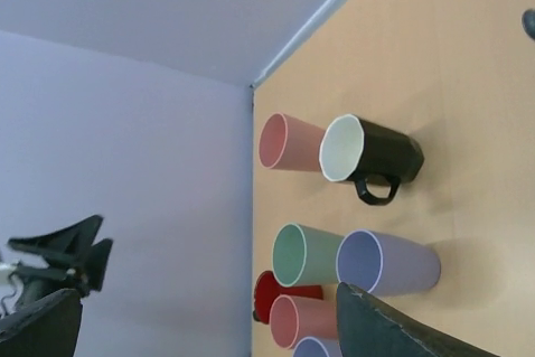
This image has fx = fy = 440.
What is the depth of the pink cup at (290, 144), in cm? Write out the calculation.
True span ≈ 7.6 cm
Endpoints: (288, 169), (293, 118)
Span in the image = sqrt((293 - 288)^2 + (169 - 118)^2) = 51 px
Depth = focal length * true span / span in the image = 440 * 7.6 / 51 = 65.6 cm
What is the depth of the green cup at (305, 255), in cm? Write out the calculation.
True span ≈ 7.5 cm
Endpoints: (302, 284), (310, 227)
Span in the image = sqrt((310 - 302)^2 + (284 - 227)^2) = 58 px
Depth = focal length * true span / span in the image = 440 * 7.5 / 58 = 56.9 cm
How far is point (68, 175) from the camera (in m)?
0.877
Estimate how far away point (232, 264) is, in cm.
98.6
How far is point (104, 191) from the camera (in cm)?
90.0
